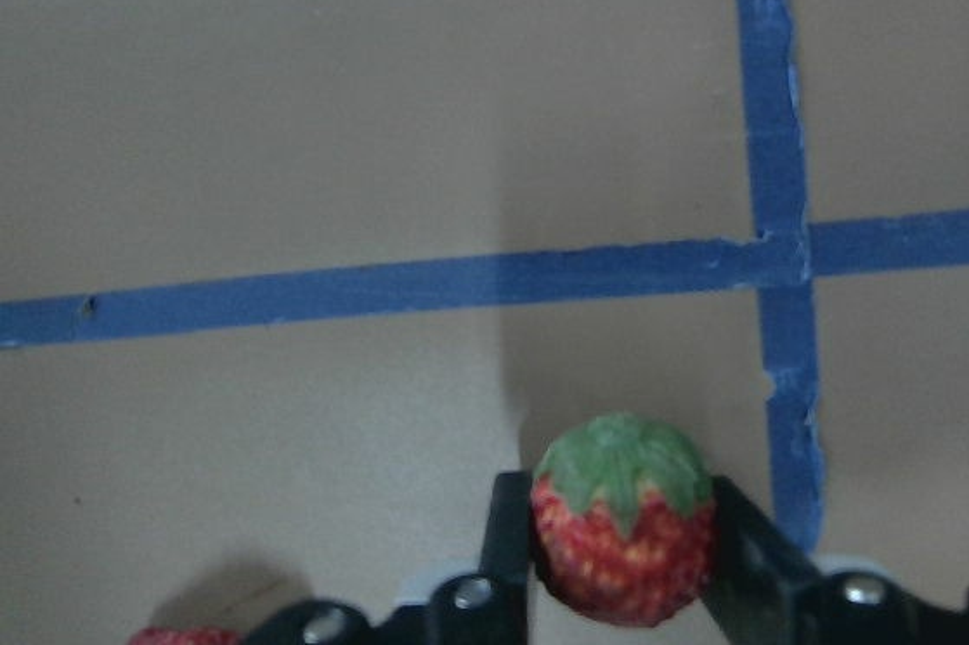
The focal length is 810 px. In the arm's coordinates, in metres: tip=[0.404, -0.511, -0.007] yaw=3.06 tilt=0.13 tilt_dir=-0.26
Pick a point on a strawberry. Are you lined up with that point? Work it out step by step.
Strawberry: pixel (621, 489)
Spot straight below the gripper: (618, 520)
Error right in the image ≈ 0.003 m
Error up in the image ≈ 0.018 m
Image right, in the arm's axes = (cos(yaw), sin(yaw)) = (cos(3.06), sin(3.06)) = (-0.997, 0.082)
Image up, in the arm's axes = (-sin(yaw), cos(yaw)) = (-0.082, -0.997)
Move = error right × image right + error up × image up = 0.003 × (-0.997, 0.082) + 0.018 × (-0.082, -0.997) = (-0.004, -0.018) m
Target = tip + move = (0.404, -0.511) + (-0.004, -0.018) = (0.400, -0.529) m
Distance to move = √((-0.004)² + (-0.018)²) = 0.018 m
Lined up (within 0.02 m)? 0.018 < 0.02, so yes
